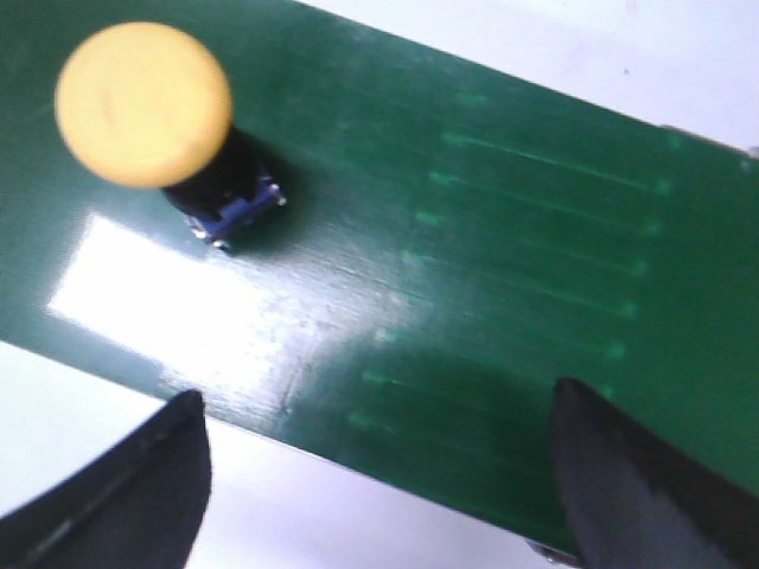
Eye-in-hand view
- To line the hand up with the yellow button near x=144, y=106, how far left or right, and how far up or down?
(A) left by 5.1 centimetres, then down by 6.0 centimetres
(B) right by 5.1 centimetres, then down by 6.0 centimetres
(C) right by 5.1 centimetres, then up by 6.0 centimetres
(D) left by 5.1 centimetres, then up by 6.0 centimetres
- (D)
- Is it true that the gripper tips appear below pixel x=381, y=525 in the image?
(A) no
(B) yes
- (A)
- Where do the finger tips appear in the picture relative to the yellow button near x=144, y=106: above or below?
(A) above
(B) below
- (B)
